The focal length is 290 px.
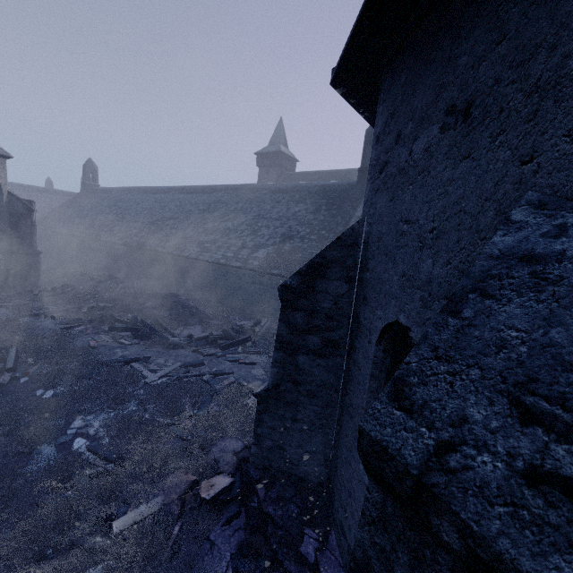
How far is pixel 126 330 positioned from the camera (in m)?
11.9

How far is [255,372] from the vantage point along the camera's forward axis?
1005 cm

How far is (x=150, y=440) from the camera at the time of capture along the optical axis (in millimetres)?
6000

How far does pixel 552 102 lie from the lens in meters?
1.54

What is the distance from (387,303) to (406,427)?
235cm

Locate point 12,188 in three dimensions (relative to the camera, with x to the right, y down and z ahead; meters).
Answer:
(-43.73, -15.62, 45.66)

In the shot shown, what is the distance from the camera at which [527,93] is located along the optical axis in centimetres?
170

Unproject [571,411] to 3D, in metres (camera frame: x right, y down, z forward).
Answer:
(0.84, 0.37, 0.85)

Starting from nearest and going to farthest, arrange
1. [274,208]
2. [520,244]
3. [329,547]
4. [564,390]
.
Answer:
1. [564,390]
2. [520,244]
3. [329,547]
4. [274,208]

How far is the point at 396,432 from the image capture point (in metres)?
1.08

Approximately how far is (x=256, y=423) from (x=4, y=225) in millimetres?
19967

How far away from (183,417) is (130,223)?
2600 cm

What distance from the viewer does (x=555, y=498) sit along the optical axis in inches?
29.2

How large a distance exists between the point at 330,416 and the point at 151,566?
308cm

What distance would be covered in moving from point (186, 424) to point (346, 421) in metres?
4.31

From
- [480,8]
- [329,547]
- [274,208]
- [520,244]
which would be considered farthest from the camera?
[274,208]

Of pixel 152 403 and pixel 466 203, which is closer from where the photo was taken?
pixel 466 203

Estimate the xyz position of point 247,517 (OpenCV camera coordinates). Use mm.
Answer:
(-594, 3514, 4367)

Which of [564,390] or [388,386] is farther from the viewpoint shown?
[388,386]

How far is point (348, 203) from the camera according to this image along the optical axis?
58.9 ft

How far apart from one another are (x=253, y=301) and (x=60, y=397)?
1077cm

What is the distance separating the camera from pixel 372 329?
3.65 m

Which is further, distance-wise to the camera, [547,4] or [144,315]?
[144,315]
